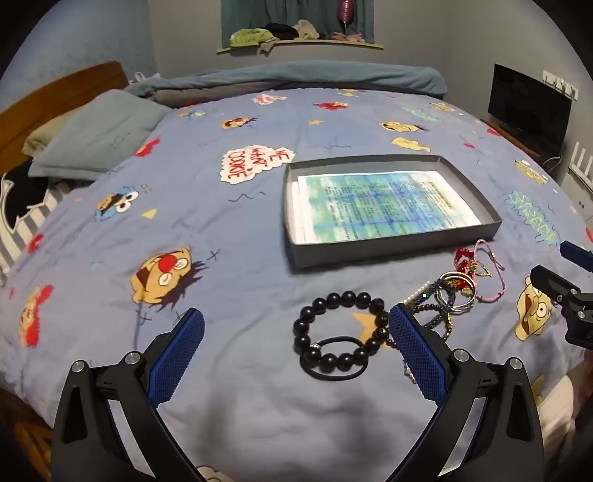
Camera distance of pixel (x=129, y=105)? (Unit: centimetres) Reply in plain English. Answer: Pixel (x=129, y=105) lies at roughly 70.0 centimetres from the camera.
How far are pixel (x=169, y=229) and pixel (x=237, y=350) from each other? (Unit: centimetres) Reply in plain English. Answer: The distance separating pixel (x=169, y=229) and pixel (x=237, y=350) is roughly 22.5 centimetres.
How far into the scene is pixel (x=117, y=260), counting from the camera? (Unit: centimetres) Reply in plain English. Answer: From the lens, pixel (x=117, y=260) is about 27.4 centimetres away.
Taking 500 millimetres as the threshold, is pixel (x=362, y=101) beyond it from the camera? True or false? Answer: true
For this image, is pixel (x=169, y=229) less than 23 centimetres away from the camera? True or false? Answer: false
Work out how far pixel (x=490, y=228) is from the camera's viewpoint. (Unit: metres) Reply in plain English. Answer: Seen from the camera, pixel (x=490, y=228) lies at a depth of 0.228 metres.
